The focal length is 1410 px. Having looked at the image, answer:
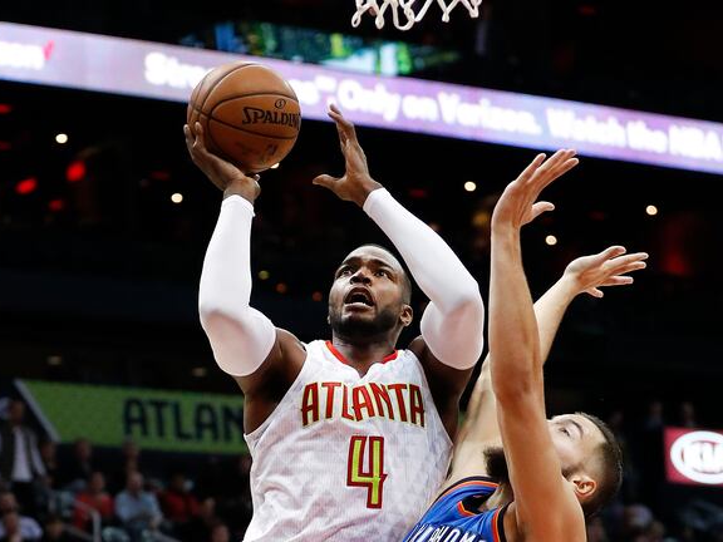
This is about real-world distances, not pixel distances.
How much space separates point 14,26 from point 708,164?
7.62 m

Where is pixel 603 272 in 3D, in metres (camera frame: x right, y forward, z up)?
(0.76, 4.44, -0.01)

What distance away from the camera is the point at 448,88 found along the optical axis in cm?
1456

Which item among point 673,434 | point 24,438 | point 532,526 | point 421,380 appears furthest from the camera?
point 673,434

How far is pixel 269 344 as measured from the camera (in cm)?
403

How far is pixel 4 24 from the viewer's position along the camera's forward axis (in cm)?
1283

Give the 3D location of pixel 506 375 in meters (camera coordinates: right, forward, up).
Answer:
(0.36, 3.51, -0.26)

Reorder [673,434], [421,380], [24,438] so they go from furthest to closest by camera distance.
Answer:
1. [673,434]
2. [24,438]
3. [421,380]

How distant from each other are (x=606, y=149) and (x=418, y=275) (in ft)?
37.7

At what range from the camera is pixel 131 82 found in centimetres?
1341

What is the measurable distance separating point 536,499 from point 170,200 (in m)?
13.3

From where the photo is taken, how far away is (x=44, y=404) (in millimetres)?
13039

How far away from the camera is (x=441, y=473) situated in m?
4.24

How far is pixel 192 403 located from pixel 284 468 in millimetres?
9775

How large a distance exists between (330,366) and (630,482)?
426 inches

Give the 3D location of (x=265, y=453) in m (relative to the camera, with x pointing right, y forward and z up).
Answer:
(-0.28, 4.12, -0.53)

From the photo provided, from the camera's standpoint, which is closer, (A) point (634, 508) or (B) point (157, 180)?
(A) point (634, 508)

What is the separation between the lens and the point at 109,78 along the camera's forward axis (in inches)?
526

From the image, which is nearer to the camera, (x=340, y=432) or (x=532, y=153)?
(x=340, y=432)

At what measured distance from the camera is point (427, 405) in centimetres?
423

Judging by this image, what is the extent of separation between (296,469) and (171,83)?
9814 mm

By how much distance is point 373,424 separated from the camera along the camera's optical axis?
409cm

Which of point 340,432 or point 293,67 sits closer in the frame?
point 340,432
